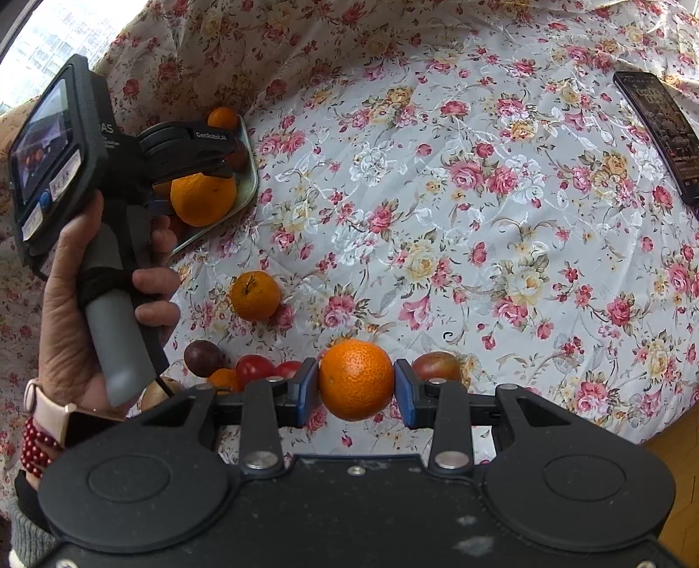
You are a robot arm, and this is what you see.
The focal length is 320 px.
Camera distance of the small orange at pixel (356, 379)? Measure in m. 0.12 m
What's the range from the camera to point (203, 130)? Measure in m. 0.19 m
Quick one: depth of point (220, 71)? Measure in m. 0.28 m
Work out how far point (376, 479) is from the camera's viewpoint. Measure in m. 0.05 m
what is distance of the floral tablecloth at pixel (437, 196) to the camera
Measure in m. 0.25 m
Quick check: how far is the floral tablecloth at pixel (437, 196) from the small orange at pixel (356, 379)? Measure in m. 0.18 m
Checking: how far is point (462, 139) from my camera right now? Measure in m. 0.26 m
